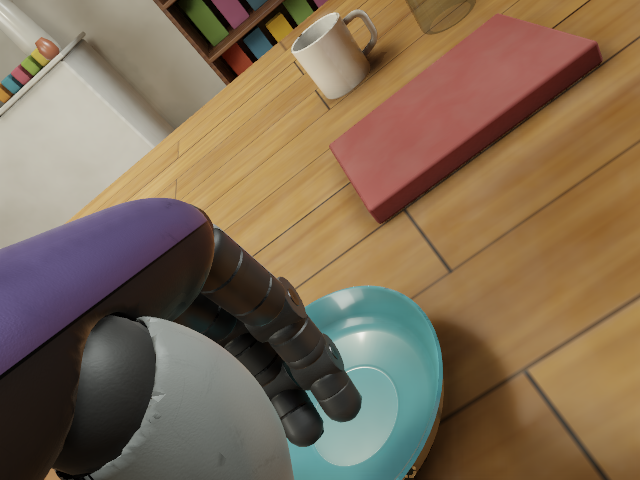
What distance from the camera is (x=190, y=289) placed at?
0.180 meters

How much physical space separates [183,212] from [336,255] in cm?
33.6

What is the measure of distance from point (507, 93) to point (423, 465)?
348mm

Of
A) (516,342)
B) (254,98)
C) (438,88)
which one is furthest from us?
(254,98)

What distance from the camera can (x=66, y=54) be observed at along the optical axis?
117.01 inches

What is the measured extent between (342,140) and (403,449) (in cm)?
40.1

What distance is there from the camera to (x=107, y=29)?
362.3cm

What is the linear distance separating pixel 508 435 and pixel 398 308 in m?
0.113

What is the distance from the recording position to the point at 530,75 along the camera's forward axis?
0.474 m

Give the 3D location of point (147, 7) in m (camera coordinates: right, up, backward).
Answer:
(-1.261, 1.700, -3.604)

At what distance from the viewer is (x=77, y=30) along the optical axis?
3586 mm

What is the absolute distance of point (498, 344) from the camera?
1.122 feet

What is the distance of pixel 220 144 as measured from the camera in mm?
984

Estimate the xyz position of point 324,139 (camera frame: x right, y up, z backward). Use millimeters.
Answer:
(7, 146, -715)

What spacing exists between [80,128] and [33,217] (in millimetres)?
752

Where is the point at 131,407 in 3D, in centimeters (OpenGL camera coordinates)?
(-4.4, -3.9, -11.6)

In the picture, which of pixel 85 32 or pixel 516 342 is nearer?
pixel 516 342

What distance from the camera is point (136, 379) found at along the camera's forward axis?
0.118m

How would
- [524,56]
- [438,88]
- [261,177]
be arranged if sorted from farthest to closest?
[261,177]
[438,88]
[524,56]

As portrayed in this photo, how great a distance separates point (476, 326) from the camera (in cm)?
36.2

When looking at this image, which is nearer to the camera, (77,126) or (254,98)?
(254,98)

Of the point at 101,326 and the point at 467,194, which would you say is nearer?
the point at 101,326

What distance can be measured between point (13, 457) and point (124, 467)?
0.031 m
